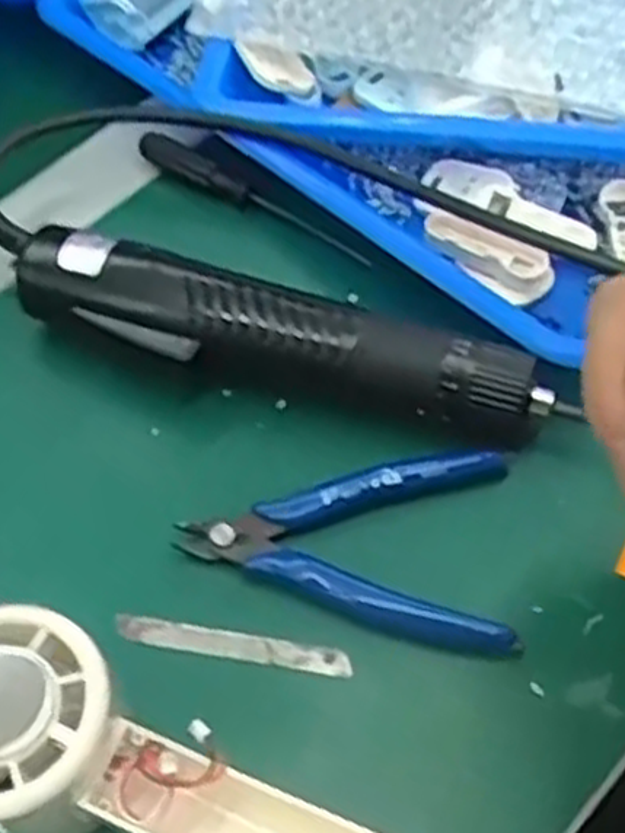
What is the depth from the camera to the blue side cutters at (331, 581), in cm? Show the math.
Edge pixels: (176, 525), (518, 651)
Actual size parallel to the image plane ≈ 12.6 cm
Apparent size = √((518 - 176)² + (651 - 525)²) = 364 px
Focal length ≈ 1040 px
Depth = focal length · actual size / apparent size = 1040 · 12.6 / 364 = 36.0 cm
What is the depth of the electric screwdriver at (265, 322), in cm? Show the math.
Edge pixels: (16, 261), (583, 420)
Actual size parallel to the image plane ≈ 22.1 cm
Apparent size = √((583 - 16)² + (420 - 261)²) = 589 px
Depth = focal length · actual size / apparent size = 1040 · 22.1 / 589 = 39.0 cm
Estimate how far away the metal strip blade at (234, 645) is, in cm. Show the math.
Edge pixels: (116, 625), (351, 666)
Actual size parallel to the image plane ≈ 8.0 cm
Apparent size = √((351 - 116)² + (666 - 625)²) = 239 px
Depth = focal length · actual size / apparent size = 1040 · 8.0 / 239 = 34.8 cm
